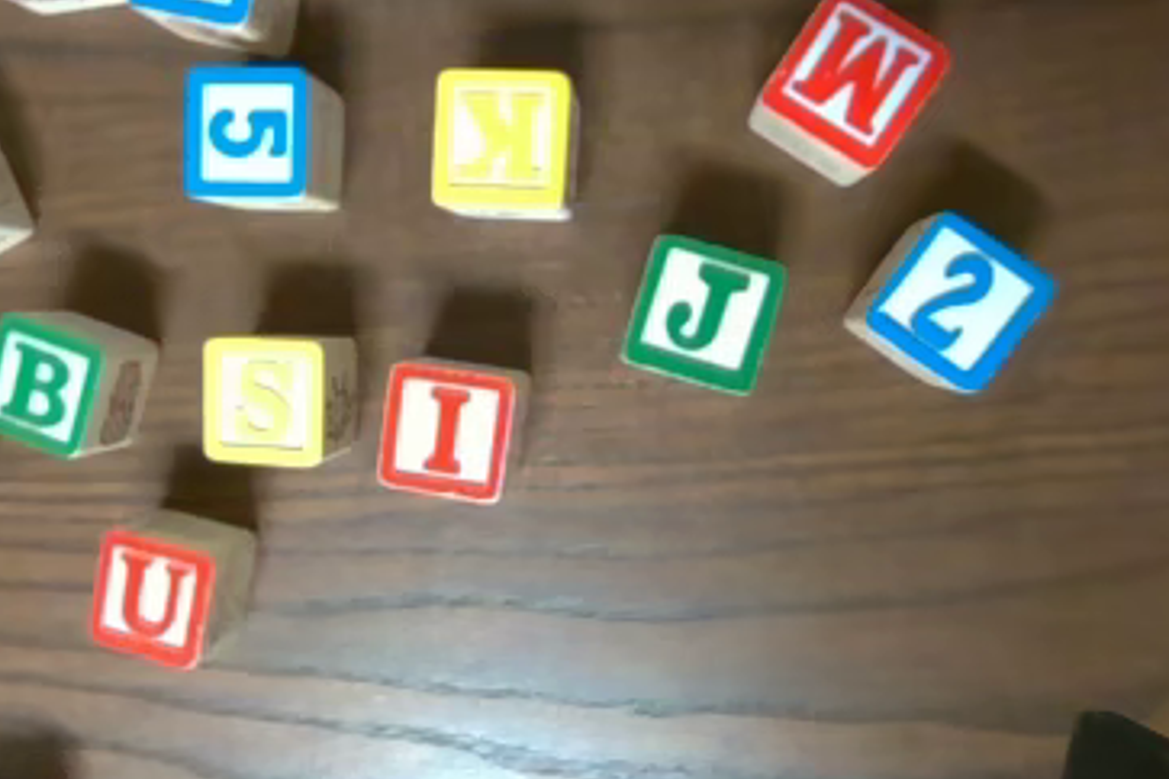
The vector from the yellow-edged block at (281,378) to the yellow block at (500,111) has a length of 3 inches.
